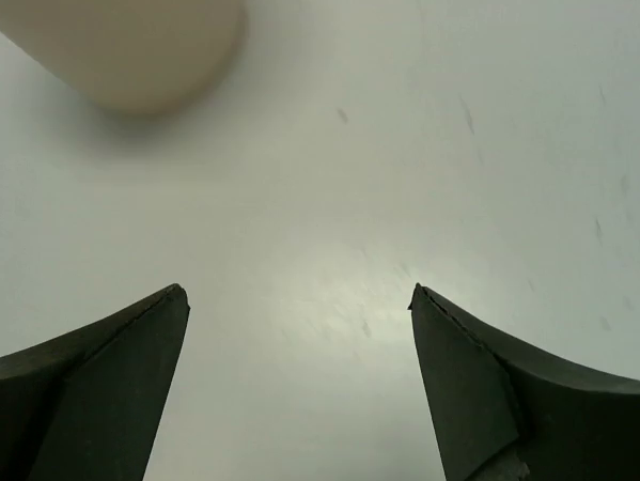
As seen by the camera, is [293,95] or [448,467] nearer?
[448,467]

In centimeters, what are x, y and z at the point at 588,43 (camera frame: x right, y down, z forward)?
(22.8, -16.8, 35.8)

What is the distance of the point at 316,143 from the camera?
1.246 ft

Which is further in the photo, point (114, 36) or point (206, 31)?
point (206, 31)

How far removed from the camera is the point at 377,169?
0.359m

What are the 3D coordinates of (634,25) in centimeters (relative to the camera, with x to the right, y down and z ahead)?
(26.4, -18.1, 35.5)

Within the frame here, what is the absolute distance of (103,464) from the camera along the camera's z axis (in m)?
0.091

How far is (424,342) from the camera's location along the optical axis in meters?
0.136

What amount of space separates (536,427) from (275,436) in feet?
0.896

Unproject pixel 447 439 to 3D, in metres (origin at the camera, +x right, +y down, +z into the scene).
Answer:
(0.034, 0.054, 0.111)

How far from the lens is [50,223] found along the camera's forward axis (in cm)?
41.3

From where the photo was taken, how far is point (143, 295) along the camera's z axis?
36.5 centimetres

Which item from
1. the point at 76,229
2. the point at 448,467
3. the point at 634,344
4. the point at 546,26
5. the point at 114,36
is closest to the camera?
the point at 448,467

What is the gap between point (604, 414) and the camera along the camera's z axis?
0.167 feet

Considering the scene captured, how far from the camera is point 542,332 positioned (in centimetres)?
29.1

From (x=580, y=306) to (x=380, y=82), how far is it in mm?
248

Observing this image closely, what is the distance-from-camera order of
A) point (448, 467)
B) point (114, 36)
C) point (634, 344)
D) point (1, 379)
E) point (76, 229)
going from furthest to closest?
point (76, 229) → point (114, 36) → point (634, 344) → point (448, 467) → point (1, 379)

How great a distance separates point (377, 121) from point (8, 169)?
0.399 m

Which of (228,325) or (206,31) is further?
(206,31)

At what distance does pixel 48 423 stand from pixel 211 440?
0.270 metres

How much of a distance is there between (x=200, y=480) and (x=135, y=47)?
1.154 feet

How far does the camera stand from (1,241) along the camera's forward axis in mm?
419

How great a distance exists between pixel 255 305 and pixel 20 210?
0.932 ft
